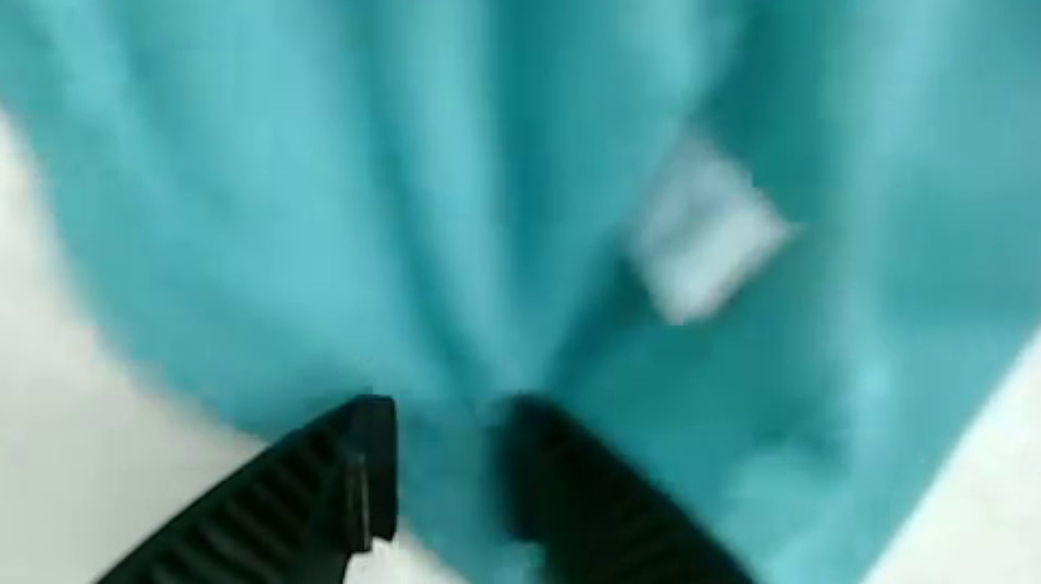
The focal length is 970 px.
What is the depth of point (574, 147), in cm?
12.3
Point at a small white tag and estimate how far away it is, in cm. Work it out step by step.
Position in the image: (699, 238)
Opposite edges: (641, 283), (749, 175)
Size in pixels = sqrt((749 - 641)**2 + (283 - 175)**2) = 153 px
Actual size ~ 1.9 cm
Distance = focal length * actual size / size in pixels = 970 * 1.9 / 153 = 12.0 cm
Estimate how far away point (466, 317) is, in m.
0.13
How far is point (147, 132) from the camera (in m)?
0.12
